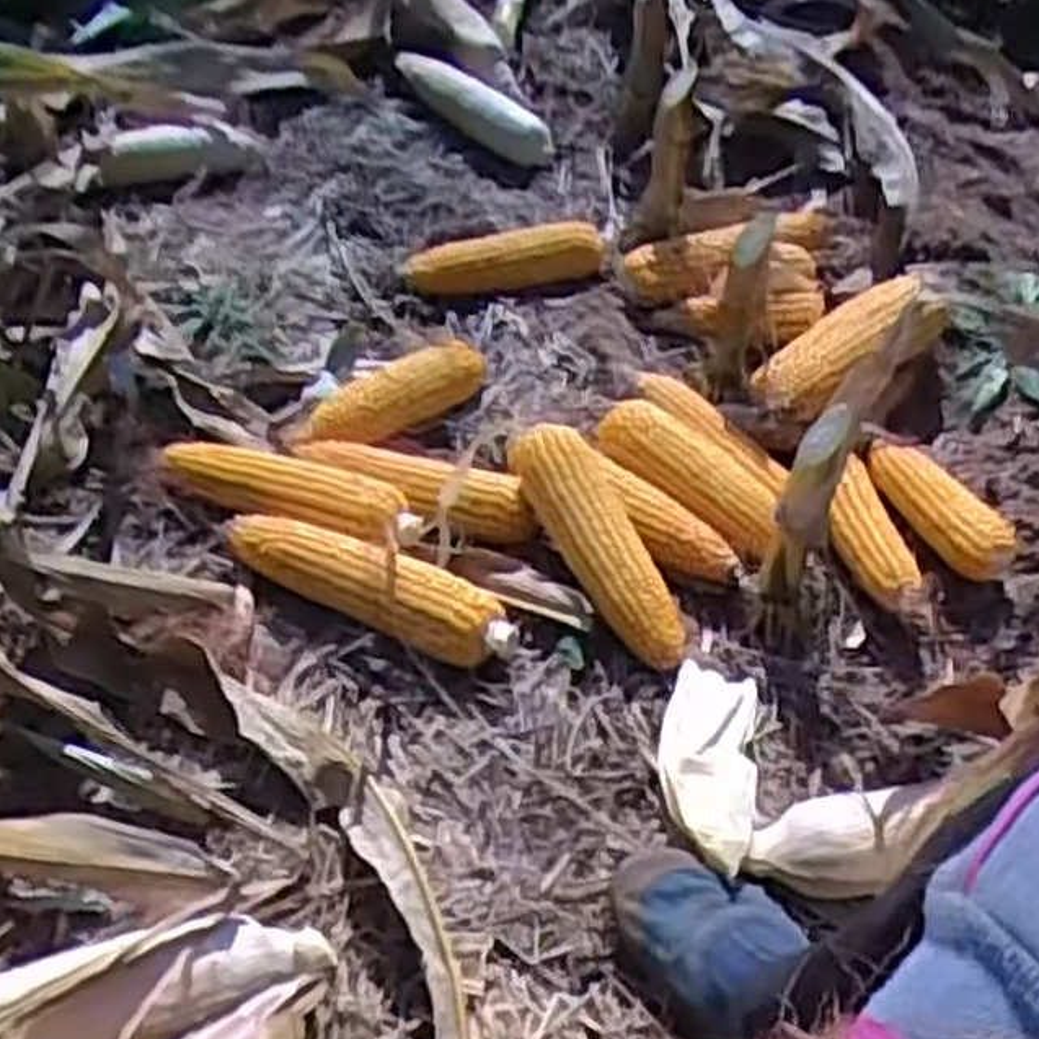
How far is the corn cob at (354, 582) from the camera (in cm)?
93.9
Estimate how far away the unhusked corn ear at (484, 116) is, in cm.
147.4
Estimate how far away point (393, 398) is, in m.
1.05
